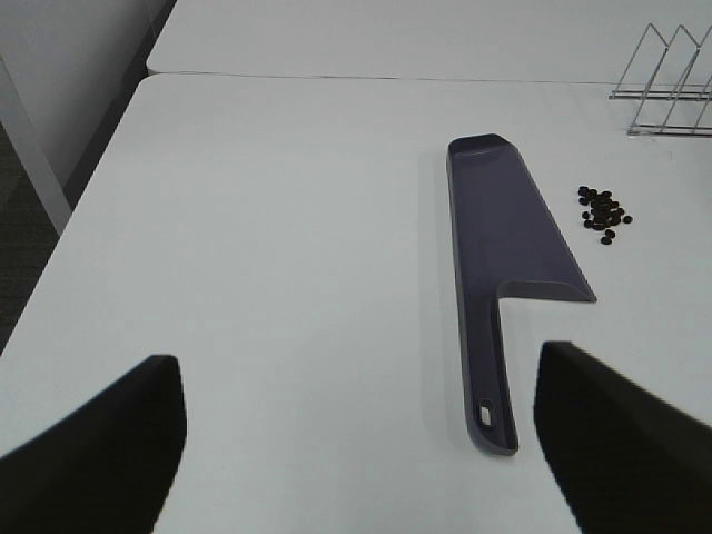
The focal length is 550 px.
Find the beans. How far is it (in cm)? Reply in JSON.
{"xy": [603, 213], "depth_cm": 49.0}
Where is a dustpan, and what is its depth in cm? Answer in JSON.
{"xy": [508, 234], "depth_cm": 46.8}
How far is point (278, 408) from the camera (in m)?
0.36
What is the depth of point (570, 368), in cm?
10.6
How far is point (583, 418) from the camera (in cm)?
10.0
